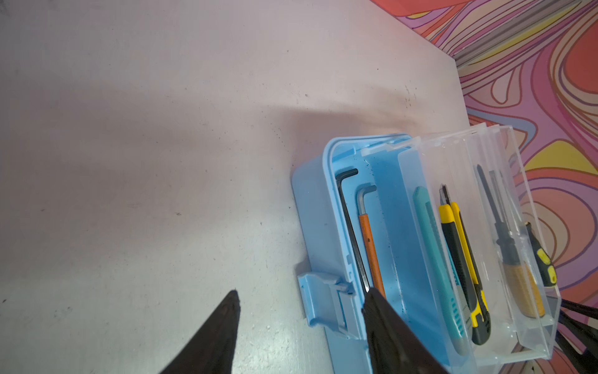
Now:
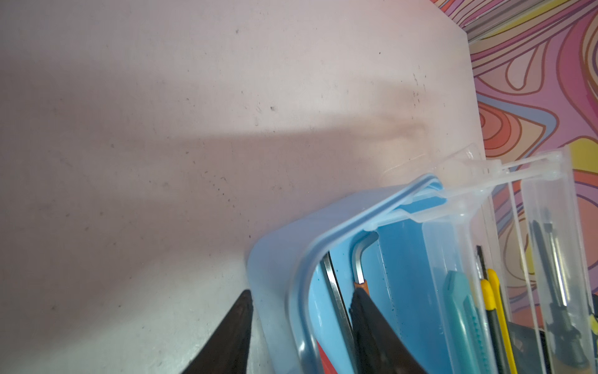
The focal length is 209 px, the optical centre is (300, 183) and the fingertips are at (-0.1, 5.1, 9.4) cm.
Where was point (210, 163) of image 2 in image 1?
[273, 119]
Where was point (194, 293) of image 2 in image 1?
[264, 186]
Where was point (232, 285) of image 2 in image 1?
[283, 189]
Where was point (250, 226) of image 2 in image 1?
[293, 159]
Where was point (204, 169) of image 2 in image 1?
[270, 121]
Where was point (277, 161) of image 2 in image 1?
[309, 126]
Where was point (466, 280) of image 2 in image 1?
[428, 193]
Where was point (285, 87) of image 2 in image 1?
[314, 84]
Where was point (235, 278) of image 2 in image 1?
[285, 186]
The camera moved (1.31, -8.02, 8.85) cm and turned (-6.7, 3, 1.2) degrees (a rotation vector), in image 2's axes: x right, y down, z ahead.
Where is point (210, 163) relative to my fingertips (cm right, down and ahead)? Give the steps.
Same point in image 1: (273, 119)
Lens distortion: small, but non-square pixels can throw off triangulation
Depth by eye: about 13.2 cm
Right of the camera = (x - centre x) * depth / focal length = (210 - 300) * 13.2 / 209 = -5.7 cm
Down from the camera = (y - centre y) * depth / focal length = (163 - 183) * 13.2 / 209 = -1.3 cm
From the fingertips = (right, down, depth) - fingertips = (-5.7, -1.3, 13.2) - (-0.1, 5.1, 9.4) = (-5.6, -6.4, 3.8) cm
If I closed now, would that point be between the fingertips? no
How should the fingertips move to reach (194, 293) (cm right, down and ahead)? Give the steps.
Same point in image 1: (264, 186)
Lens distortion: small
With the camera's turn undone = (264, 186) rotated by (6.7, -3, -1.2) degrees = (252, 162)
Disparity in y = 162 - 293 = -131 px
Pixels from centre = 162 - 183 = -21 px
Depth = (focal length * move down - pixels from centre * move ahead) / disparity = (209 * (-8.02) - (-21) * 8.85) / (-131) = (-1676.18 - (-185.85)) / (-131) = -1490.33 / (-131) = 11.4 cm
Right of the camera: about -5.8 cm
Down from the camera: about 5.6 cm
From the fingertips = (right, down, depth) - fingertips = (-5.8, 5.6, 11.4) - (-0.1, 5.1, 9.4) = (-5.7, 0.5, 2.0) cm
If I closed now, would that point be between the fingertips? no
